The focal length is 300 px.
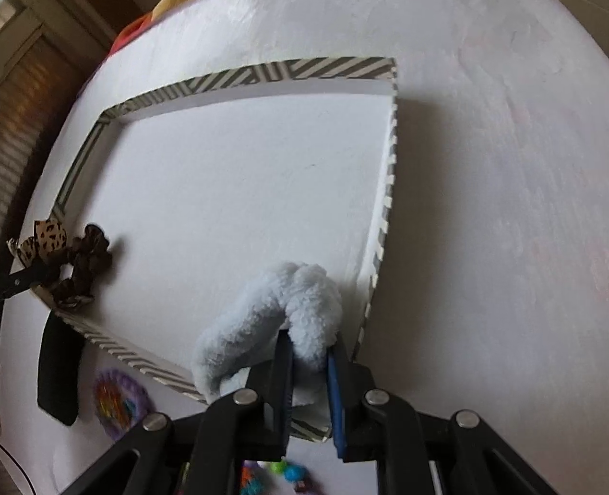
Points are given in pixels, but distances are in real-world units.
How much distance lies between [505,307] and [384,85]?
0.533ft

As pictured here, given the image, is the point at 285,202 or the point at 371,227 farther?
the point at 285,202

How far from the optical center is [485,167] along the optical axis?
0.518ft

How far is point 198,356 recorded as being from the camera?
4.66 inches

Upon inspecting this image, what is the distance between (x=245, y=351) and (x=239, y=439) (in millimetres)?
56

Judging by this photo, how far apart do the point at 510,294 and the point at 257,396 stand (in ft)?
0.460

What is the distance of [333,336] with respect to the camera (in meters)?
0.105

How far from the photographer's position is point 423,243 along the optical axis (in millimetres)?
155

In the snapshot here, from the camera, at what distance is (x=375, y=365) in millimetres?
140

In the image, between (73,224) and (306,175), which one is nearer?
(306,175)

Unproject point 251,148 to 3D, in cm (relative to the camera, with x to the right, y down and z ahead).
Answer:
(-3.9, -7.3, 20.6)

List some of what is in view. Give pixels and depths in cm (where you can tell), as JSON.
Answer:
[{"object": "black clip", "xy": [59, 368]}, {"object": "shallow white tray", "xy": [269, 76], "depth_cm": 19.5}, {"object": "fluffy pale blue scrunchie", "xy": [280, 315], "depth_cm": 11.3}]

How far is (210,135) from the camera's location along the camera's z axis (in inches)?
8.81

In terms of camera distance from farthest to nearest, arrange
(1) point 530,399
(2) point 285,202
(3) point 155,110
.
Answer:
(3) point 155,110 → (2) point 285,202 → (1) point 530,399

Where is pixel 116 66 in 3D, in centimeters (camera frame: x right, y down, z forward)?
(-27.4, -27.1, 30.5)

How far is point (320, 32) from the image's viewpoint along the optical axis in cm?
21.6

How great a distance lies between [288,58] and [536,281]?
0.848 feet

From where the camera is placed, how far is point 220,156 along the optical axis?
213 millimetres
